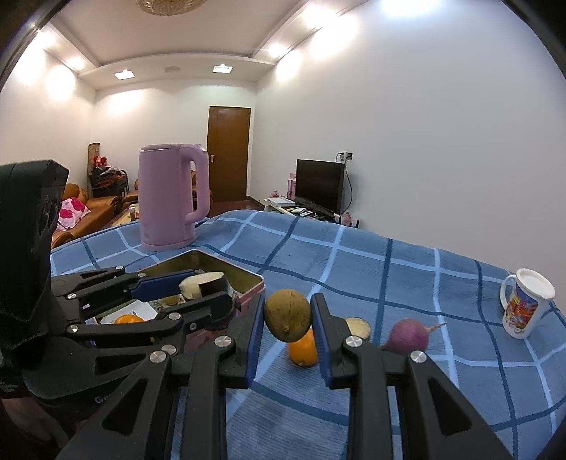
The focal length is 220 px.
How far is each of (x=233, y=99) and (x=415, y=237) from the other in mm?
4268

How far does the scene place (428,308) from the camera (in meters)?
0.287

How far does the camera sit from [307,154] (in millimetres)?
2358

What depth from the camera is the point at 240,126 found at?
3.928 m

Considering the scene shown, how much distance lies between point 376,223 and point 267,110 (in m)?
2.939

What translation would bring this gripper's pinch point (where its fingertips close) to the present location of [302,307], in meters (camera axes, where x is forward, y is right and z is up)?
(-0.021, 0.008, 0.004)

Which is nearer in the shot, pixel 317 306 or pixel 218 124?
pixel 317 306

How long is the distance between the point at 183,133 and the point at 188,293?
4482mm

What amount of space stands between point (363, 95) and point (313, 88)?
34.41 inches

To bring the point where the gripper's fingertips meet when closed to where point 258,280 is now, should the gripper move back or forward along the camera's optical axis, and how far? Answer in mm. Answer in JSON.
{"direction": "forward", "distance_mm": 145}

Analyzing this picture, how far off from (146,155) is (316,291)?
415 mm

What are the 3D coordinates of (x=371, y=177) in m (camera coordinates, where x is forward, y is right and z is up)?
(1.568, 0.677, 0.520)

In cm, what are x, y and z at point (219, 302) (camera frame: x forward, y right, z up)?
(13.5, -4.3, -3.9)

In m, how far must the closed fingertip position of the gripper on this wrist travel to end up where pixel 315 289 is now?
0.202

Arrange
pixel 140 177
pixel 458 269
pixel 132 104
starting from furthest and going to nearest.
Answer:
pixel 132 104 > pixel 140 177 > pixel 458 269

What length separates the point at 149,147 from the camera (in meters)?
0.345

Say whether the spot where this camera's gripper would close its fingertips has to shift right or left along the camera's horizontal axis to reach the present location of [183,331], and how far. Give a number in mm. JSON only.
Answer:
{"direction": "left", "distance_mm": 56}

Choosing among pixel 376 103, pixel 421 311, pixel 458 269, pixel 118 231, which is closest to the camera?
pixel 421 311

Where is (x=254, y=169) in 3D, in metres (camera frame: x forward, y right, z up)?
(4.118, -0.626, 1.469)

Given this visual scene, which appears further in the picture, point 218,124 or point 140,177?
point 218,124

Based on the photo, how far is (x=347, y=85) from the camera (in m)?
1.568

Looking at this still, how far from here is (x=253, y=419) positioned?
13.4cm

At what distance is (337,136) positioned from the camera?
6.074ft

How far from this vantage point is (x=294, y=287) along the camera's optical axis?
1.070ft

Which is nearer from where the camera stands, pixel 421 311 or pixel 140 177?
pixel 421 311

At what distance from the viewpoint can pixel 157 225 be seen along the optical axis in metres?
0.400

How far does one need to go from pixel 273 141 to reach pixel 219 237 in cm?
317.1
